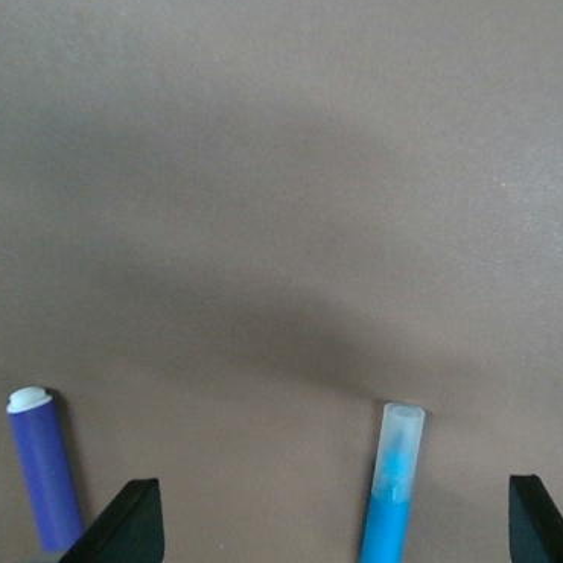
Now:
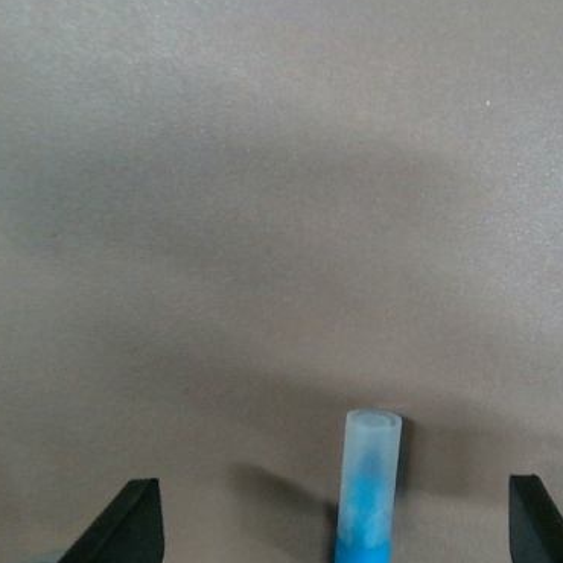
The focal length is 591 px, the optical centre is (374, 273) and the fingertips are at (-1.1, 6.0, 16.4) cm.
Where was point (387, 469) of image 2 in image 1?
[412, 446]
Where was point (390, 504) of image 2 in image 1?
[413, 472]
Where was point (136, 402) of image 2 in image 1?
[211, 376]
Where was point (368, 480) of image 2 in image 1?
[398, 455]
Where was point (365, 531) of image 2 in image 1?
[394, 492]
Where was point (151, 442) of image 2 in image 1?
[226, 411]
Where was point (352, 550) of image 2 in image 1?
[382, 504]
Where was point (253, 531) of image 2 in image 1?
[308, 475]
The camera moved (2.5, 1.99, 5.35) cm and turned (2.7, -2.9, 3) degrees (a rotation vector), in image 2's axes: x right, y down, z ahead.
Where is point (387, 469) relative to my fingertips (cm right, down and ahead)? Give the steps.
In image 1: (412, 446)
Lens distortion: small
With the camera's turn undone = (412, 446) rotated by (-2.7, 2.9, -3) degrees = (453, 475)
Shift in x = 453 - 387 = 66 px
Pixels from centre = 453 - 374 = 79 px
Depth = (focal length × move right - pixels from centre × move ahead) / shift = (591 × 2.5 - 79 × 5.35) / 66 = (1477.5 - 422.65) / 66 = 1054.85 / 66 = 16.0 cm
Right of the camera = (x - centre x) × depth / focal length = (387 - 374) × 16.0 / 591 = 0.4 cm
Down from the camera = (y - centre y) × depth / focal length = (469 - 273) × 16.0 / 591 = 5.3 cm
From the fingertips = (right, down, depth) - fingertips = (0.4, 5.3, 16.0) - (-1.1, 6.0, 16.4) = (1.5, -0.7, -0.4) cm
Between the fingers? yes
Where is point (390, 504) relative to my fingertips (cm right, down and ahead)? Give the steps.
In image 1: (413, 472)
Lens distortion: small
With the camera's turn undone = (413, 472) rotated by (-2.7, 2.9, -3) degrees = (455, 501)
Shift in x = 455 - 390 = 65 px
Pixels from centre = 455 - 374 = 81 px
Depth = (focal length × move right - pixels from centre × move ahead) / shift = (591 × 2.5 - 81 × 5.35) / 65 = (1477.5 - 433.35) / 65 = 1044.15 / 65 = 16.1 cm
Right of the camera = (x - centre x) × depth / focal length = (390 - 374) × 16.1 / 591 = 0.4 cm
Down from the camera = (y - centre y) × depth / focal length = (504 - 273) × 16.1 / 591 = 6.3 cm
From the fingertips = (right, down, depth) - fingertips = (0.4, 6.3, 16.1) - (-1.1, 6.0, 16.4) = (1.5, 0.3, -0.3) cm
Between the fingers? yes
